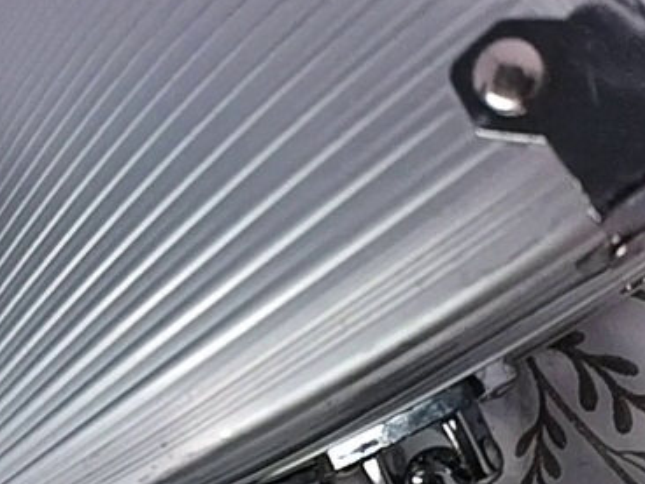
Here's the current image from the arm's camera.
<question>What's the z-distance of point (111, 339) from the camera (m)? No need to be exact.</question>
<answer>Point (111, 339) sits about 0.07 m away.</answer>
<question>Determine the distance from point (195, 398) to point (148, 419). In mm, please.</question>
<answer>Straight line: 9 mm.</answer>
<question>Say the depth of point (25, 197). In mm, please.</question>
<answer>Looks like 95 mm.</answer>
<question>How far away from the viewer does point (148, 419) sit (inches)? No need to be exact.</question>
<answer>Around 3 in.</answer>
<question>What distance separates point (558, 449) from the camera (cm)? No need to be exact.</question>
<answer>It's 10 cm away.</answer>
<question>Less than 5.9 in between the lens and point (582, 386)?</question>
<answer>yes</answer>
